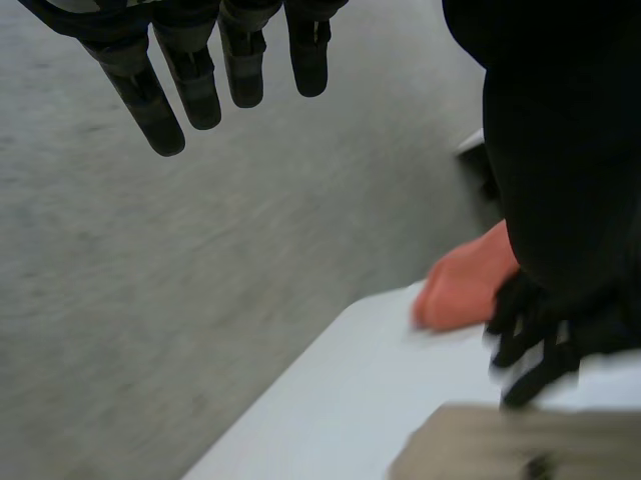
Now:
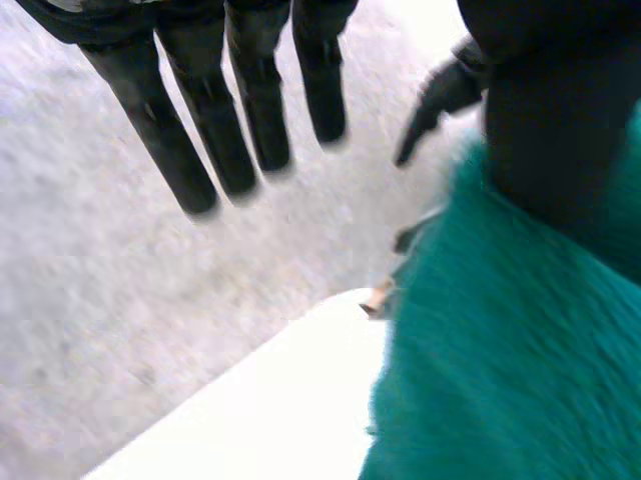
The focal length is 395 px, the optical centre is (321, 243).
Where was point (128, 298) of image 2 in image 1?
[174, 332]
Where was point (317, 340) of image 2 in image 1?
[351, 352]
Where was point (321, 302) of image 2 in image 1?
[343, 308]
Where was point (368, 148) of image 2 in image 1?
[370, 150]
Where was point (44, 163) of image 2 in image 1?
[82, 217]
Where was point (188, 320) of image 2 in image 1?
[229, 344]
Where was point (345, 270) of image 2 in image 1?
[361, 274]
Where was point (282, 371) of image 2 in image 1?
[325, 386]
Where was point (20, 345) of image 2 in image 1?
[89, 390]
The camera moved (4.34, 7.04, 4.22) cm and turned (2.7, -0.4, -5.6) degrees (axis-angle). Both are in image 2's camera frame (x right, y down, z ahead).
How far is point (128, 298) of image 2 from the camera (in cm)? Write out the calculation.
Match in image 1: (174, 332)
Lens distortion: small
Corrected for the turn = (174, 332) rotated by (-2.7, 0.4, 5.6) degrees = (167, 337)
Shift in x = 167 − 128 = 39 px
Pixels from centre = 167 − 321 = -154 px
Depth = (focal length × move right − pixels from centre × move ahead) / shift = (395 × 4.34 − (-154) × 4.22) / 39 = (1714.3 − (-649.88)) / 39 = 2364.18 / 39 = 60.6 cm
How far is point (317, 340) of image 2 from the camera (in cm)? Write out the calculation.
Match in image 1: (351, 352)
Lens distortion: small
Corrected for the turn = (351, 352) rotated by (-2.7, 0.4, 5.6) degrees = (342, 375)
Shift in y = 375 − 340 = 35 px
Pixels from centre = 375 − 243 = 132 px
Depth = (focal length × move down − pixels from centre × move ahead) / shift = (395 × 7.04 − 132 × 4.22) / 35 = (2780.8 − 557.04) / 35 = 2223.76 / 35 = 63.5 cm
